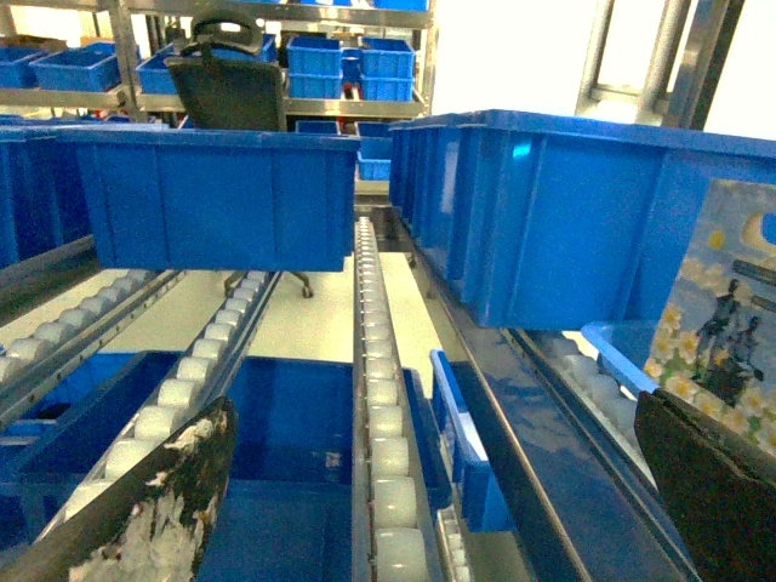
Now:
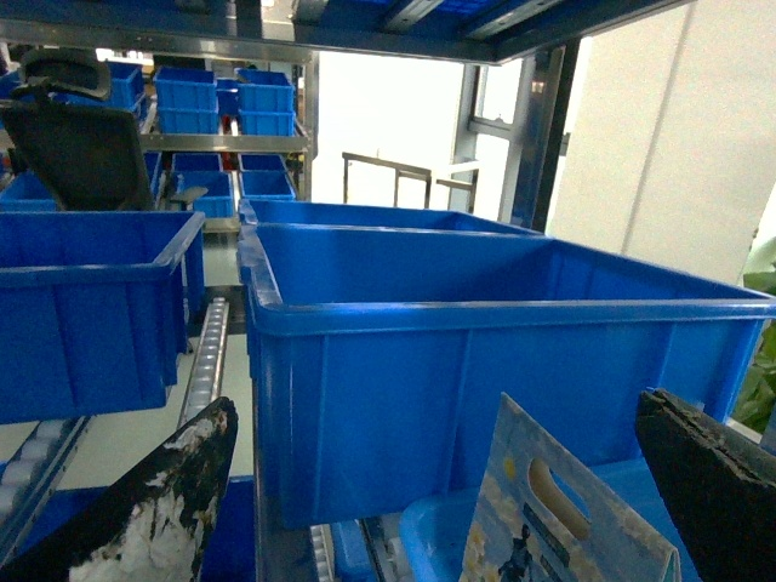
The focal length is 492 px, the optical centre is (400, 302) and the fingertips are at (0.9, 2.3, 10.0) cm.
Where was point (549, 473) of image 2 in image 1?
[768, 222]
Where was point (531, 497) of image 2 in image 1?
[743, 250]
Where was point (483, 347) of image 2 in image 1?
[675, 172]
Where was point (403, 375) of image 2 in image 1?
[601, 190]
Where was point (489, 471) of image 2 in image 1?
[690, 253]
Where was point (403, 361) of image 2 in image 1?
[603, 176]
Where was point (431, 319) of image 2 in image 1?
[635, 133]
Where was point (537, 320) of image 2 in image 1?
[728, 148]
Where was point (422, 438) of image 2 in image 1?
[608, 258]
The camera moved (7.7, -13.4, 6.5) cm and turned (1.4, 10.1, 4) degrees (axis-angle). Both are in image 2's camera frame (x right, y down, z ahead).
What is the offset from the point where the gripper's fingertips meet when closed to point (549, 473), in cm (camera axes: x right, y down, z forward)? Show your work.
Same point in image 1: (768, 222)
Lens distortion: small
Without the rotation = (768, 222) rotated by (-1.4, -10.1, -4) degrees = (641, 222)
Disparity in y = 222 − 473 = -251 px
Pixels from centre = 222 − 302 = -80 px
Depth = (focal length × move down − pixels from centre × move ahead) ÷ disparity = (492 × (-13.4) − (-80) × 6.5) ÷ (-251) = (-6592.8 − (-520)) ÷ (-251) = -6072.8 ÷ (-251) = 24.2 cm
Right of the camera = (x − centre x) × depth ÷ focal length = (549 − 400) × 24.2 ÷ 492 = 7.3 cm
Down from the camera = (y − centre y) × depth ÷ focal length = (473 − 302) × 24.2 ÷ 492 = 8.4 cm
Offset = (right, down, depth) − fingertips = (7.3, 8.4, 24.2) − (0.9, 2.3, 10.0) = (6.4, 6.1, 14.2) cm
Is that point where the fingertips would close? no
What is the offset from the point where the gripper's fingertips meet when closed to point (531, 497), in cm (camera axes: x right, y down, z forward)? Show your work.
Same point in image 1: (743, 250)
Lens distortion: small
Without the rotation = (743, 250) rotated by (-1.4, -10.1, -4) degrees = (623, 248)
Disparity in y = 248 − 497 = -249 px
Pixels from centre = 248 − 302 = -54 px
Depth = (focal length × move down − pixels from centre × move ahead) ÷ disparity = (492 × (-13.4) − (-54) × 6.5) ÷ (-249) = (-6592.8 − (-351)) ÷ (-249) = -6241.8 ÷ (-249) = 25.1 cm
Right of the camera ≈ 6.7 cm
Down from the camera ≈ 10.1 cm
Offset = (right, down, depth) − fingertips = (6.7, 10.1, 25.1) − (0.9, 2.3, 10.0) = (5.8, 7.8, 15.1) cm
Is that point where the fingertips would close? no
